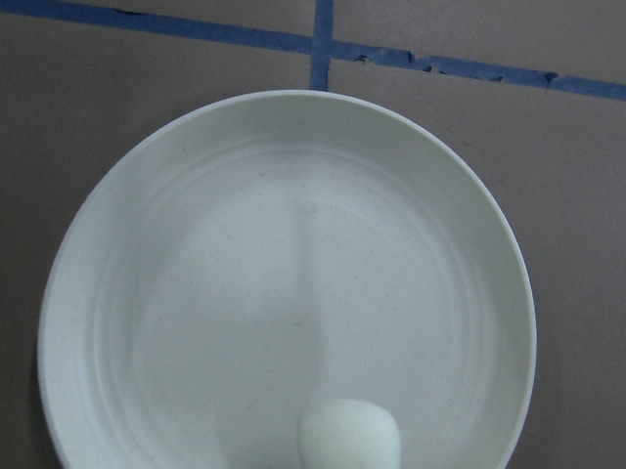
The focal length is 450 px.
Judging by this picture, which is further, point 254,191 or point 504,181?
point 504,181

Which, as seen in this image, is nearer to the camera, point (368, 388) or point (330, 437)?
point (330, 437)

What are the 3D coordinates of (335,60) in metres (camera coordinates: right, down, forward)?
(0.011, -0.091, 0.234)

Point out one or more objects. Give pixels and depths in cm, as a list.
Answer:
- bun (349, 436): 17.8 cm
- plate (197, 275): 20.3 cm

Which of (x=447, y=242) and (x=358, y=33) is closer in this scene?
(x=447, y=242)

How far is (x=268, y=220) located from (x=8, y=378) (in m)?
0.13

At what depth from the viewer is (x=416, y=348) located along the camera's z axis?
0.21 meters

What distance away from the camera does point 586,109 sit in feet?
0.83

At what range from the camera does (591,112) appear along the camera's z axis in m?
0.25

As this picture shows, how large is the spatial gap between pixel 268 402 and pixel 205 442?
0.101 ft

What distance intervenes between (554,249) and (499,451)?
0.11 m

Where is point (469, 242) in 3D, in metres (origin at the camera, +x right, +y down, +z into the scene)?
(0.073, 0.003, 0.214)

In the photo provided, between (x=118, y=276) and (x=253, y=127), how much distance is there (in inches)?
3.40

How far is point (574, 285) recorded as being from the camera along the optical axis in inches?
9.26

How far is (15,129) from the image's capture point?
0.674ft

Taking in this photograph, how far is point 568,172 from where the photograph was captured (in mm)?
245

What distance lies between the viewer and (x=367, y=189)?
0.22 meters

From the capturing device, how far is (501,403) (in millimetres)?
201
